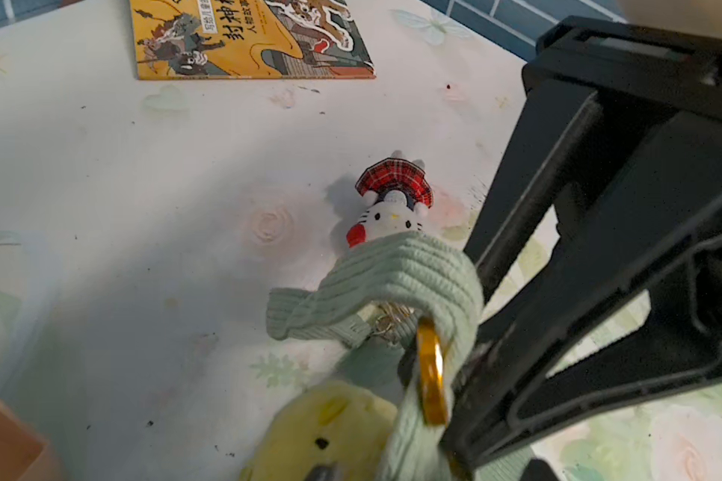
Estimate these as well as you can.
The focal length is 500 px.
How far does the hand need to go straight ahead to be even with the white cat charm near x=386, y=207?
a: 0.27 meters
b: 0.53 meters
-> a
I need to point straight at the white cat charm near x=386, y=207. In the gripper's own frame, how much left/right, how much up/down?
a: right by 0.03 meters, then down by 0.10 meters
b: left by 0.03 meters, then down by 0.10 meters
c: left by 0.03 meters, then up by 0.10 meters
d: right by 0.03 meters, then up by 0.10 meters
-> b
